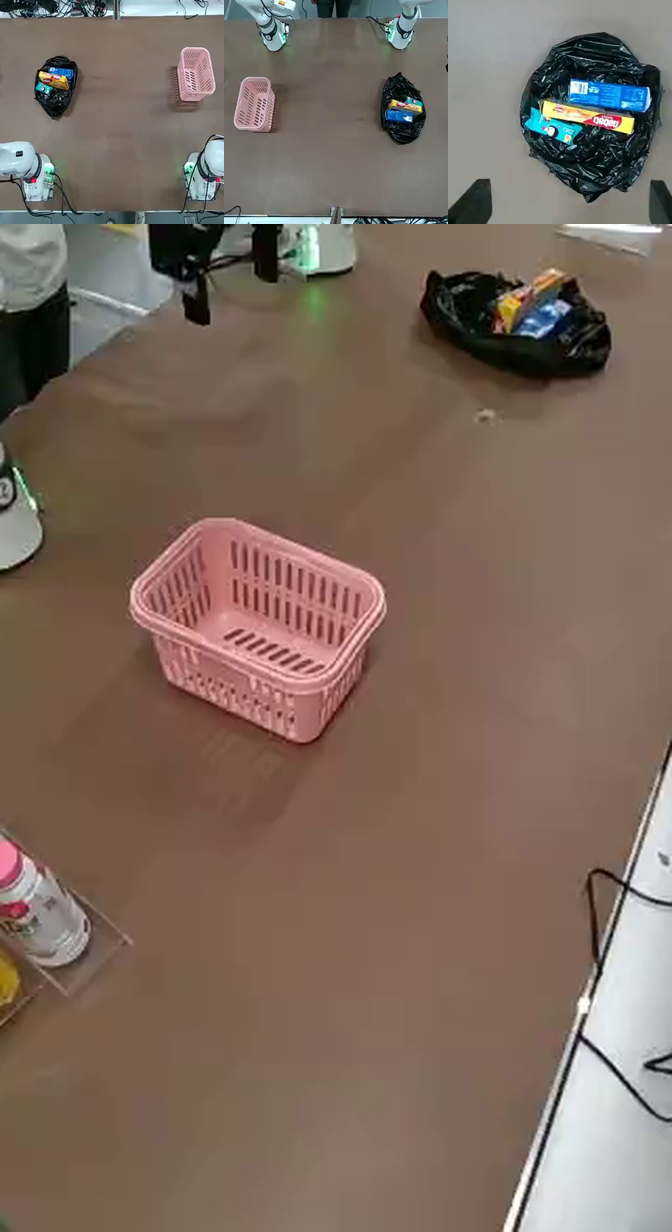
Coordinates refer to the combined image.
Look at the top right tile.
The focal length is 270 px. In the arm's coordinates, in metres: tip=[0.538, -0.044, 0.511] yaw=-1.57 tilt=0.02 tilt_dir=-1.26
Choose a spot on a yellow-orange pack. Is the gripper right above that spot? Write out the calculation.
Yellow-orange pack: at (587, 116)
Going straight down, the gripper lands at: (582, 95)
Offset right in the image ≈ 0.010 m
Offset up in the image ≈ -0.042 m
Image right, in the arm's axes = (cos(yaw), sin(yaw)) = (cos(-1.57), sin(-1.57)) = (0.001, -1.000)
Image up, in the arm's axes = (-sin(yaw), cos(yaw)) = (1.000, 0.001)
Move = offset right × image right + offset up × image up = 0.010 × (0.001, -1.000) + (-0.042) × (1.000, 0.001) = (-0.042, -0.010) m
New position = tip + move = (0.538, -0.044) + (-0.042, -0.010) = (0.496, -0.054) m
Length of the move = √((-0.042)² + (-0.010)²) = 0.043 m
Lined up (within 0.02 m)? 0.043 ≥ 0.02, so no
